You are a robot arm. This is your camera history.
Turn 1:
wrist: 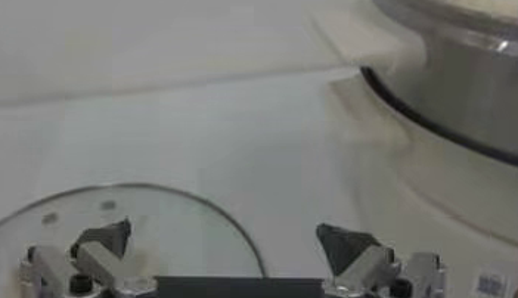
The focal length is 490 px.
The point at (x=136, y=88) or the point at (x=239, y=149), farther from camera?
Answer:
the point at (x=136, y=88)
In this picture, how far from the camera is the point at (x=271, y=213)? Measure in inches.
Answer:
17.9 inches
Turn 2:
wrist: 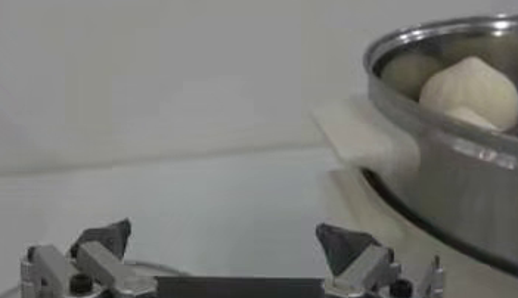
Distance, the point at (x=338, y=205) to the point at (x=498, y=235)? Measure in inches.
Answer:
4.4 inches
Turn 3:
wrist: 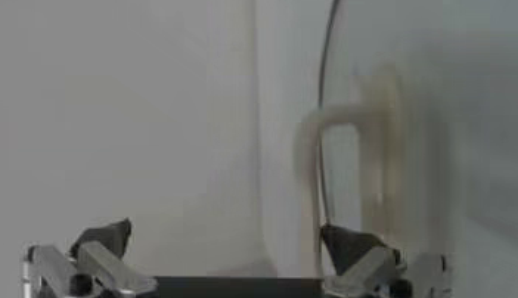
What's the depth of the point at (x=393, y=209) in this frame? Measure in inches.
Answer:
11.3 inches
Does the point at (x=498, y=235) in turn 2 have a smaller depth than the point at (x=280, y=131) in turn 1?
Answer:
yes
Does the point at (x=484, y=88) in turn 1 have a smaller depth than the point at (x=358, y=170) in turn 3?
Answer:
yes
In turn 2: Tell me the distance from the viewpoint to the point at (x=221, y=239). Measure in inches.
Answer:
20.4 inches
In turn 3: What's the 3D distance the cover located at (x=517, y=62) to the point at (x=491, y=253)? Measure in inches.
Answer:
3.1 inches
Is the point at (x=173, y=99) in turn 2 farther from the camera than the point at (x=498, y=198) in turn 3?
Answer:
yes
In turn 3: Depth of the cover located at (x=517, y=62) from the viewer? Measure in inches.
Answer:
7.2 inches
